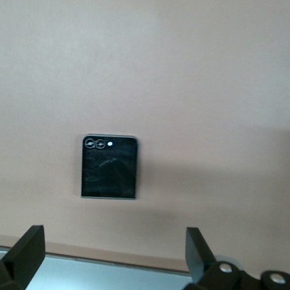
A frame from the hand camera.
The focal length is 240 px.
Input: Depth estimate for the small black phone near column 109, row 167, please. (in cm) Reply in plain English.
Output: Depth: 31.4 centimetres.
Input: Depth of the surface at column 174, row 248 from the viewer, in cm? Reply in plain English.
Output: The camera is 33.6 centimetres from the surface at column 174, row 248.
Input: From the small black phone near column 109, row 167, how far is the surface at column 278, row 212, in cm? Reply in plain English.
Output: Close to 24.2 centimetres.
